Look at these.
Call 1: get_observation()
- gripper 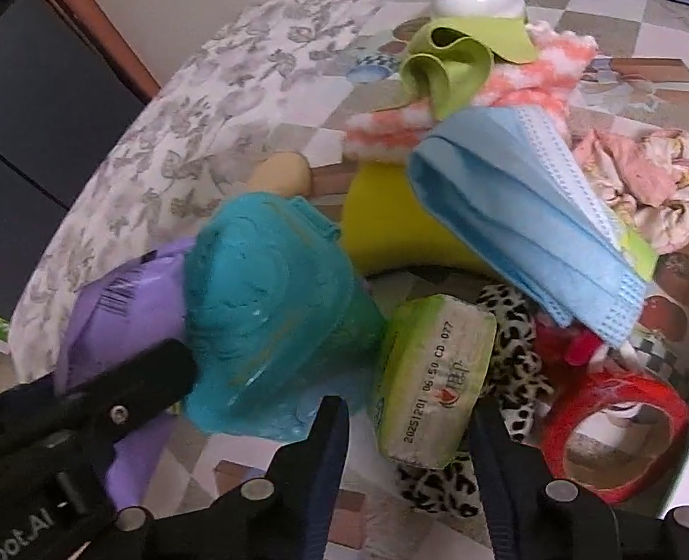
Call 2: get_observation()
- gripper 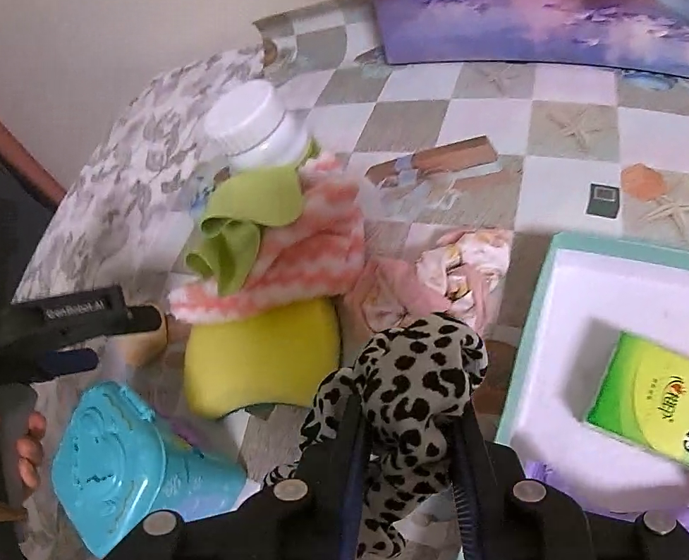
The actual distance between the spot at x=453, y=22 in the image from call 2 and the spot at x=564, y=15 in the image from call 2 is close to 0.096 metres.
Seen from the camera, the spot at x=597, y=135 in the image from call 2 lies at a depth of 0.253 metres.
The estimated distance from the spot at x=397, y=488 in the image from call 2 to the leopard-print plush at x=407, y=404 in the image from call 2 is 0.027 metres.
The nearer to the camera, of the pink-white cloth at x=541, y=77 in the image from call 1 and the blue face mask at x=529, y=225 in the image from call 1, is the blue face mask.
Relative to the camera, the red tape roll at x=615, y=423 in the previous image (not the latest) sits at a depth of 0.149 metres.
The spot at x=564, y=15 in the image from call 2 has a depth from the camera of 0.266 metres.
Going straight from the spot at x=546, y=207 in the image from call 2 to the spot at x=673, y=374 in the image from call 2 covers 0.132 metres.
